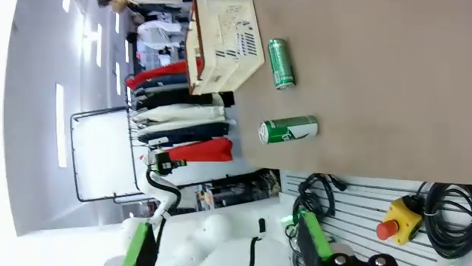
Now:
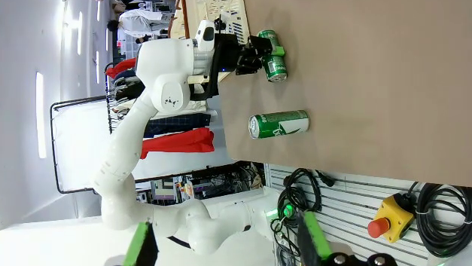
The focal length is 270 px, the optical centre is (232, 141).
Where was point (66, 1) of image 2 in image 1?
[85, 15]
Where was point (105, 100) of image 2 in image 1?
[124, 110]
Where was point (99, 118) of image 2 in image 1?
[119, 128]
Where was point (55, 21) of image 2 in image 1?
[74, 33]
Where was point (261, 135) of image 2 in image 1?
[270, 140]
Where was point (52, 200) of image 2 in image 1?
[72, 209]
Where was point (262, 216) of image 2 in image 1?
[277, 222]
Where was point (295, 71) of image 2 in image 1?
[302, 79]
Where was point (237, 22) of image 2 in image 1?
[249, 33]
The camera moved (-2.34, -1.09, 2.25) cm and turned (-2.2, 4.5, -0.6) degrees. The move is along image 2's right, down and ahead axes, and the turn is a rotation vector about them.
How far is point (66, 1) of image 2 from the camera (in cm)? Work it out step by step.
Same point in image 1: (85, 15)
Lens distortion: too large to triangulate
Depth by eye ≈ 368.2 cm
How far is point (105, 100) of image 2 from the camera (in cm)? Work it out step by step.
Same point in image 1: (124, 110)
Lens distortion: too large to triangulate
Depth by eye ≈ 258.8 cm
